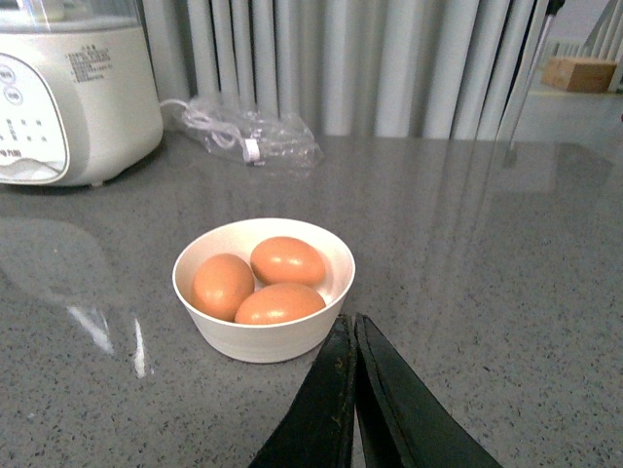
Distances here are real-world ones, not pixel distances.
- Tell me the distance between the spot at pixel (25, 58) and the spot at pixel (246, 148). Roughly is fine. Answer in a sentence.
- My estimate is 25 cm.
- From where this photo was taken, how far away is the spot at pixel (246, 148)? Roughly is fine. Answer in a sentence.
- It's about 53 cm away.
- The spot at pixel (174, 306) — depth? Roughly is fine. Tell me briefly.
- Roughly 29 cm.
- The spot at pixel (598, 383) — depth? Roughly is fine. Answer in a sentence.
- The spot at pixel (598, 383) sits about 24 cm away.
